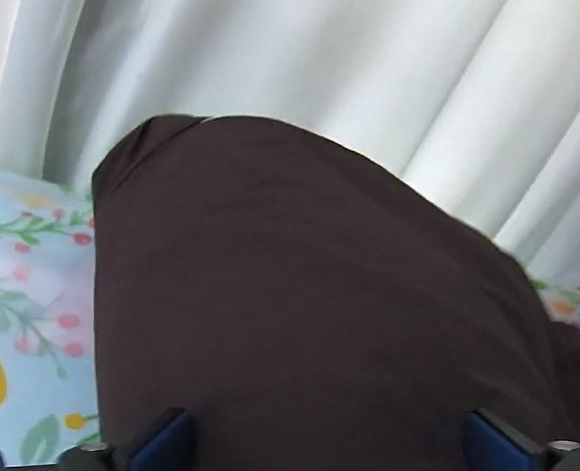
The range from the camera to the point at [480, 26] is 482 millimeters.
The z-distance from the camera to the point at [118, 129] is 485 millimeters.
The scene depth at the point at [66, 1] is 383 millimeters.
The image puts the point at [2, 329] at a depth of 261 millimeters.
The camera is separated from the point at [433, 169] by 590 millimeters.
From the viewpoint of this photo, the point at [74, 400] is 243 millimeters away.
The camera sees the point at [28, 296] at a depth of 292 millimeters.
